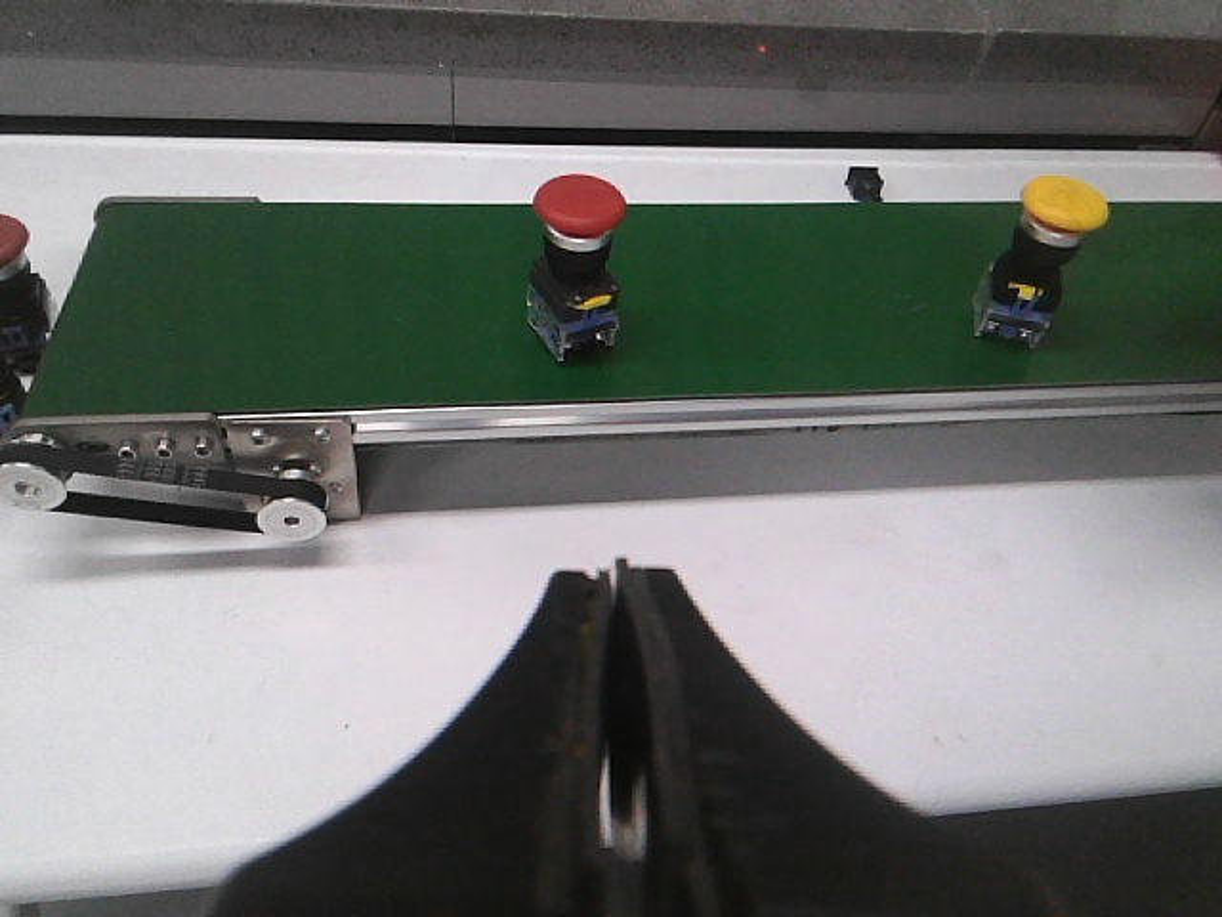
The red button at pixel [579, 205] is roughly 4 cm across.
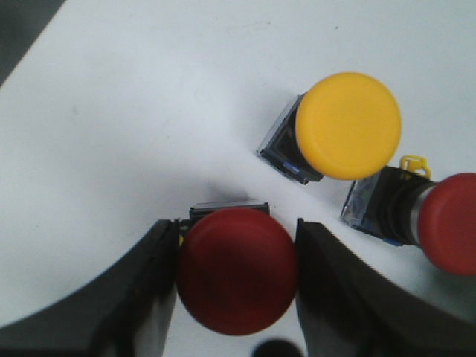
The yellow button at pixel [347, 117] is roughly 4 cm across.
